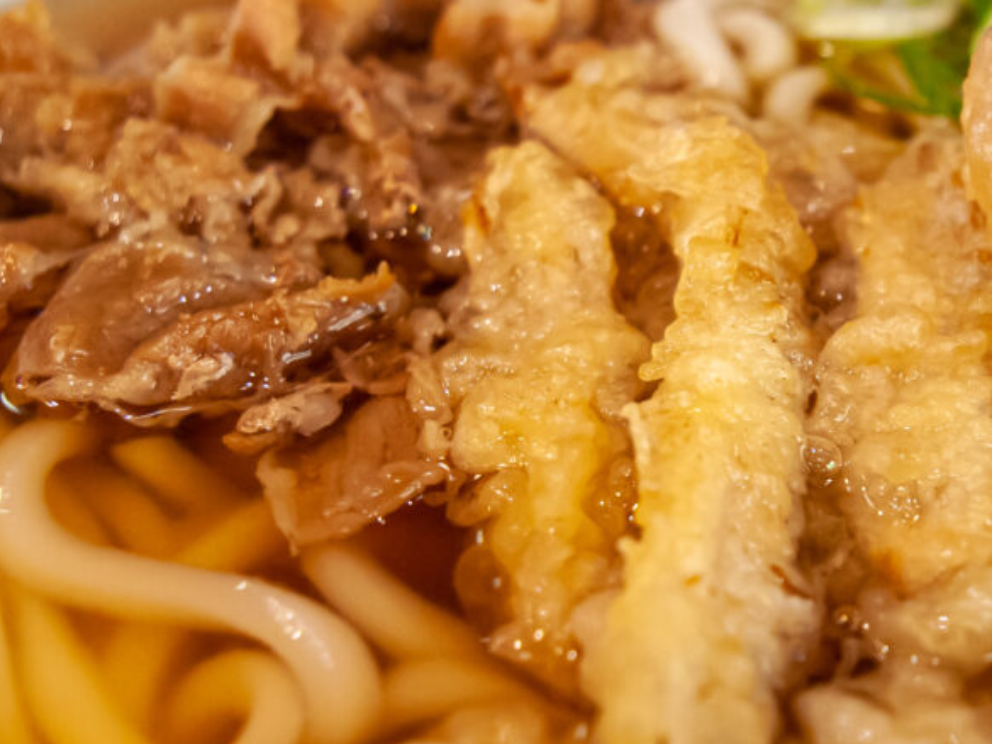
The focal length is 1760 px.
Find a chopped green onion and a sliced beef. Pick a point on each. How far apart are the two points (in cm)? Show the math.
Chopped green onion: at (877, 11), depth ≈ 24.7 cm
Sliced beef: at (350, 473), depth ≈ 19.0 cm
Gap across the image ≈ 8.8 cm
Depth gap = 24.7 − 19.0 = 5.7 cm
Straight-line distance = √(gap across the image² + depth gap²) = √(8.8² + 5.7²) = 10.5 cm
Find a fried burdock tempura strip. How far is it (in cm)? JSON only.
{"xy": [699, 451], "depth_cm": 16.9}
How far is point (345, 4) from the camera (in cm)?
23.7
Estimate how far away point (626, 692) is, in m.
0.152
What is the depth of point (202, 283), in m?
0.205
